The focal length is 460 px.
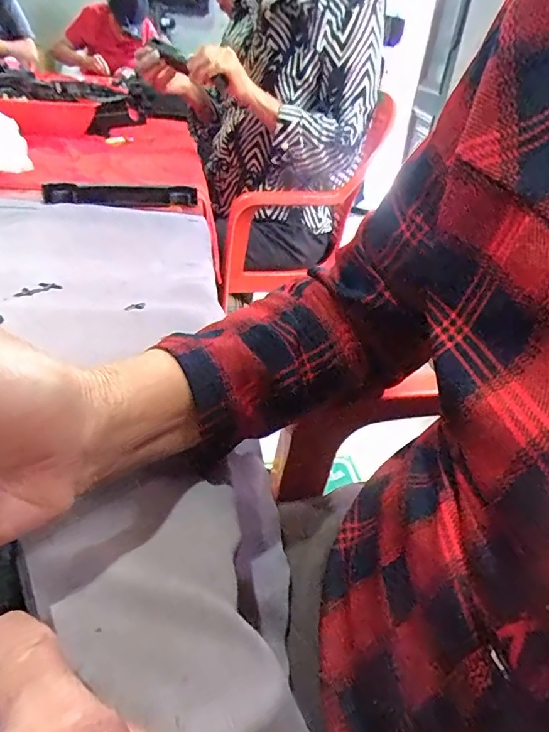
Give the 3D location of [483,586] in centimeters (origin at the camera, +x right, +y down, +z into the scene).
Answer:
(8.0, 8.5, 17.8)

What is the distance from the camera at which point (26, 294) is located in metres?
0.40

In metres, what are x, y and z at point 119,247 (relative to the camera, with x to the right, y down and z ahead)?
(-0.164, -0.125, 0.489)

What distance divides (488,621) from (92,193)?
62.8 cm

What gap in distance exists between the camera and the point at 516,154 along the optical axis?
7.37 inches

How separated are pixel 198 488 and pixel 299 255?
0.84 metres

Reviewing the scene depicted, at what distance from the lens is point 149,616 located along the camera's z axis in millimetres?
186

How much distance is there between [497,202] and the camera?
0.634 ft

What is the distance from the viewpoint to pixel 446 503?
21.6cm

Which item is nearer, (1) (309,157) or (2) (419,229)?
(2) (419,229)

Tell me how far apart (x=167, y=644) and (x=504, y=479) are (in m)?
0.14

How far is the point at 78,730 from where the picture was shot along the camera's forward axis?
105 mm

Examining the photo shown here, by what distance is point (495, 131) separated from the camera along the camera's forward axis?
19.2 cm

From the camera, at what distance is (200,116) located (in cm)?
107.1

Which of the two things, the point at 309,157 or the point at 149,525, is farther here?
the point at 309,157

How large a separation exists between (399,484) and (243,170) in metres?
0.86

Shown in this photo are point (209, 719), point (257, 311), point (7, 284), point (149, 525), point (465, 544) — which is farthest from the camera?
point (7, 284)

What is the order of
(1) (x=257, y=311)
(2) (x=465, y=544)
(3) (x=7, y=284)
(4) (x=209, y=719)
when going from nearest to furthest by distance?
1. (4) (x=209, y=719)
2. (2) (x=465, y=544)
3. (1) (x=257, y=311)
4. (3) (x=7, y=284)

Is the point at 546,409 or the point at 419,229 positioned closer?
the point at 546,409

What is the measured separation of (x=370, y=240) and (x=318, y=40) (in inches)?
30.03

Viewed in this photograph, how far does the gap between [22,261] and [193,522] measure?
346 mm

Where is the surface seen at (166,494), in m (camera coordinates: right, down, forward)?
(-0.055, 0.065, 0.235)

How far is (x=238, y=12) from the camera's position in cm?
93.4
